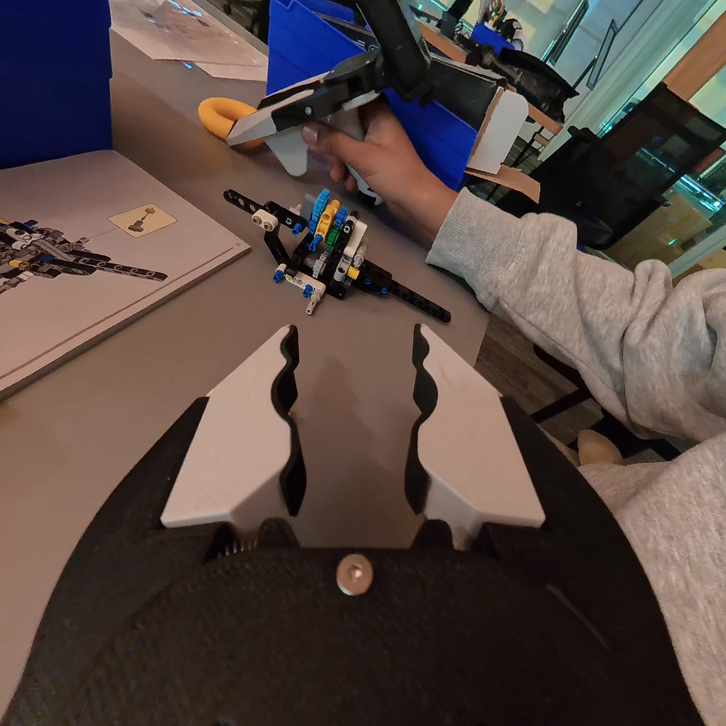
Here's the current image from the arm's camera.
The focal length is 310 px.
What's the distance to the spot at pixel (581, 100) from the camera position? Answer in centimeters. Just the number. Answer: 451.5
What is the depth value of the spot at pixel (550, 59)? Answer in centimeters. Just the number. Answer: 215.0
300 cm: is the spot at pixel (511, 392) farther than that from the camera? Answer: no
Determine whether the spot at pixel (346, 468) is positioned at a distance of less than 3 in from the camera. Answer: no
